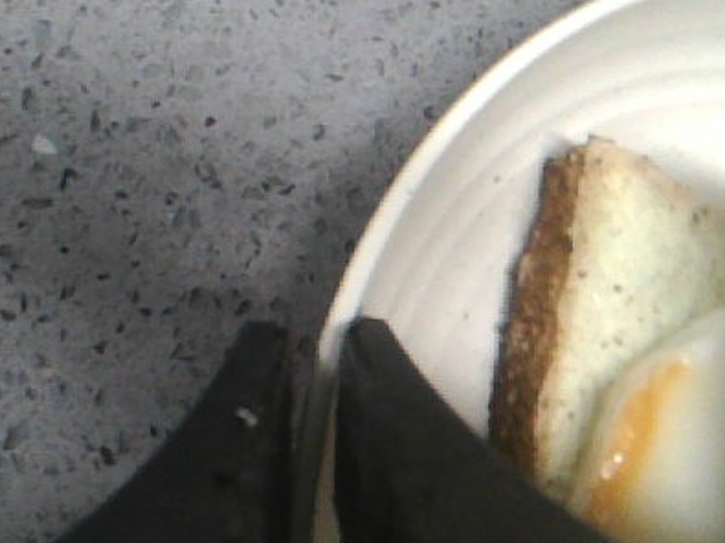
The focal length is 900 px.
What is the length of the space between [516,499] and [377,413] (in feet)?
0.06

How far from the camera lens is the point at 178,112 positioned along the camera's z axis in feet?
0.45

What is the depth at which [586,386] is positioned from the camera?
143 mm

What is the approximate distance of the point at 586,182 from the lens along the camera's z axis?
0.483ft

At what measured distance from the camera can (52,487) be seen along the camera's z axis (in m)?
0.13

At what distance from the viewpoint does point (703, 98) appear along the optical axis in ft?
0.55

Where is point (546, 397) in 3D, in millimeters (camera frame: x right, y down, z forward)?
(28, 19, 141)

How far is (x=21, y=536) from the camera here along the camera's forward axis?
0.13 m

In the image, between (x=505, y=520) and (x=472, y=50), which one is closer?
(x=505, y=520)

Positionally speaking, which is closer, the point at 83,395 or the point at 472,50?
the point at 83,395

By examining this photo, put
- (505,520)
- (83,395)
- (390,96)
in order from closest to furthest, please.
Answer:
(505,520), (83,395), (390,96)

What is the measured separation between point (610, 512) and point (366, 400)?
60 millimetres

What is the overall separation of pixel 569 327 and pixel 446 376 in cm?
2.0

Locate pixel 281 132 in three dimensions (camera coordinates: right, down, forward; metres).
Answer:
(-0.013, -0.022, 0.144)

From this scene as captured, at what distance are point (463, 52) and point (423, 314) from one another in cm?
4.9

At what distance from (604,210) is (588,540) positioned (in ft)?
0.28

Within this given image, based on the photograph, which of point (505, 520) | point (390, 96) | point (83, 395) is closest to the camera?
point (505, 520)

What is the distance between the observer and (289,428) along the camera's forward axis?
0.11 metres

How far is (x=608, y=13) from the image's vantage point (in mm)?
150

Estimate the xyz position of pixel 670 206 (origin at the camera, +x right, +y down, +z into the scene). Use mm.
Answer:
(51, -11, 153)

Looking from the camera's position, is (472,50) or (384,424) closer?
(384,424)

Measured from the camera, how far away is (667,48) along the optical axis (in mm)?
163

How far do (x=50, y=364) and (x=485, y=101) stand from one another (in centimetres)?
7.7
